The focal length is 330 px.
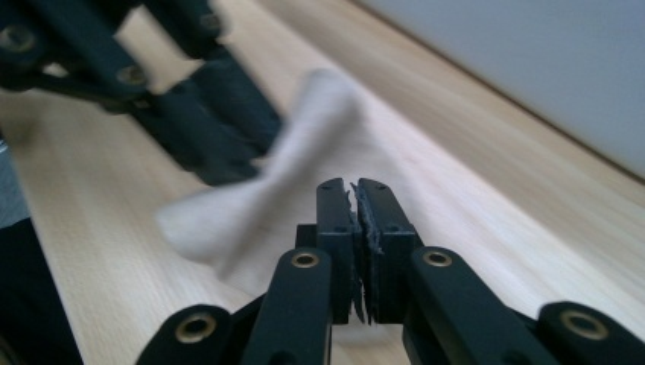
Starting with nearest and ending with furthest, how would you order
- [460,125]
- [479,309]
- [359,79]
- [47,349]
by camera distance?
[479,309]
[460,125]
[359,79]
[47,349]

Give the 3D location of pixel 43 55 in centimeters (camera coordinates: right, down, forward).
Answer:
(-6.5, -2.9, 7.6)

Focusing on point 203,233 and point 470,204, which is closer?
point 203,233

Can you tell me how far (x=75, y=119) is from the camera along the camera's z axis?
0.192m

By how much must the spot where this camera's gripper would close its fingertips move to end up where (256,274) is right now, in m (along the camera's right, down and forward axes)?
(-0.034, 0.029, 0.017)

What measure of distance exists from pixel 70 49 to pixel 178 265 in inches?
3.67

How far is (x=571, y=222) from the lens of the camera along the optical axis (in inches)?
5.33

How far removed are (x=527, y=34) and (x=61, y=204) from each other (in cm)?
22.9

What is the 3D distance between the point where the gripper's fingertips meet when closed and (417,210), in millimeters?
47

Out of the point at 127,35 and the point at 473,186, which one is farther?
the point at 127,35

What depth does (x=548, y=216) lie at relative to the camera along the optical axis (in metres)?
0.137

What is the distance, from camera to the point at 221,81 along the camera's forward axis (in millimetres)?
107

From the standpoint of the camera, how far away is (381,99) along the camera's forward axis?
17.6 centimetres

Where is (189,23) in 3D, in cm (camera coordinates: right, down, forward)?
(-4.3, -5.2, 10.7)

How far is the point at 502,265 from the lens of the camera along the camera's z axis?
130 mm

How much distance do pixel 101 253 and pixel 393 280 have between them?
14.2 cm

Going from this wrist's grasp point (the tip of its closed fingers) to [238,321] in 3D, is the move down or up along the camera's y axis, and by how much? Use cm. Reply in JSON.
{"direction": "down", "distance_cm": 1.7}

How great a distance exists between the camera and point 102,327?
0.134 metres

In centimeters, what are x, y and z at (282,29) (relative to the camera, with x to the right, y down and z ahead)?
(-2.6, -9.8, 21.2)

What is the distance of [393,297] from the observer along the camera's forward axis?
0.069 metres

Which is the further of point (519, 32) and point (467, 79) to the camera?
point (467, 79)

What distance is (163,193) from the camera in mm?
161

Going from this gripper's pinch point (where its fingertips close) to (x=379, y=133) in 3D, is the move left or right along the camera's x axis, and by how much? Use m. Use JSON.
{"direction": "right", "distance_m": 0.020}

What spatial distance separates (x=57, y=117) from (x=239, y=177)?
0.556 ft

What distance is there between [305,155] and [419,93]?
3.86 inches

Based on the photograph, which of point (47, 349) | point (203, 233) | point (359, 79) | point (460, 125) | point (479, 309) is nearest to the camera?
point (479, 309)

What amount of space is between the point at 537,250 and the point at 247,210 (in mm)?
116
